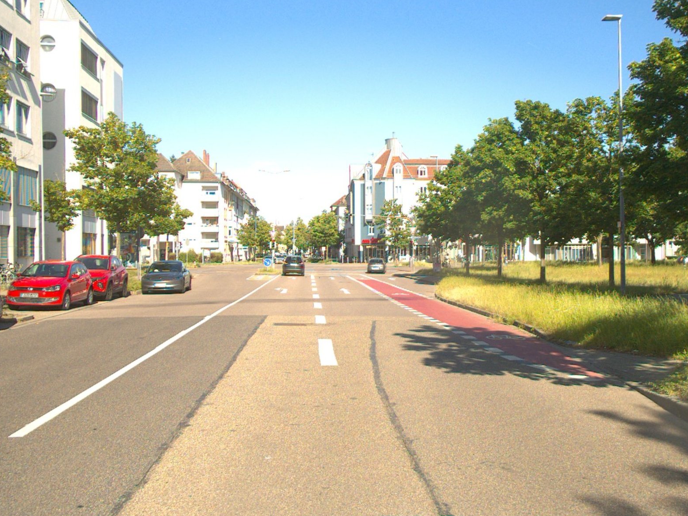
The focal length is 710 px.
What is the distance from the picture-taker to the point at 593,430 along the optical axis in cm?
640

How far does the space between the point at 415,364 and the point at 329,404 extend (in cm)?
326

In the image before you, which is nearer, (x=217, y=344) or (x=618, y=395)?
(x=618, y=395)

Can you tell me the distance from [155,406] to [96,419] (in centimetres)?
65

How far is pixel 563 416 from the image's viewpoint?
6920 millimetres

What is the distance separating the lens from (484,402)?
7.56m

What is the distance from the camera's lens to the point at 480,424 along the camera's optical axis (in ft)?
21.7

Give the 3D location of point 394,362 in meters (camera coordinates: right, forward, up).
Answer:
(0.77, 10.71, -1.50)

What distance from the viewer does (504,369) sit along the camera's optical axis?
10003 millimetres

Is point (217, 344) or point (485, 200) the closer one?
point (217, 344)

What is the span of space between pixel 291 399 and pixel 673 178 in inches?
639

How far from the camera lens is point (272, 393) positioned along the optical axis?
316 inches

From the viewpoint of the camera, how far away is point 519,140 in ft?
120

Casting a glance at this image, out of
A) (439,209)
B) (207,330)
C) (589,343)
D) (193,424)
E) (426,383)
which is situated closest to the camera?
(193,424)

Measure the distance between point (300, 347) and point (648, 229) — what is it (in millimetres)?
67726

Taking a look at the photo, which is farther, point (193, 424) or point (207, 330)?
point (207, 330)

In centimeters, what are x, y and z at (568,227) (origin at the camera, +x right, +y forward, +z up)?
(864, 2688, 112)

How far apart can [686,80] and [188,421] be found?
49.8 ft

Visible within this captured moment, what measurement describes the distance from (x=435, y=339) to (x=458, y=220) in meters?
31.3

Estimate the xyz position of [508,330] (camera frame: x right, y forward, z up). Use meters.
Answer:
(3.63, 15.48, -1.53)

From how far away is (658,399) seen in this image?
7803 mm

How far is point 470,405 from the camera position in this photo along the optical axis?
7.45 meters

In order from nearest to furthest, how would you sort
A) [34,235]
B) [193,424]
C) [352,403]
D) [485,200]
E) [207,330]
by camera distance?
1. [193,424]
2. [352,403]
3. [207,330]
4. [485,200]
5. [34,235]
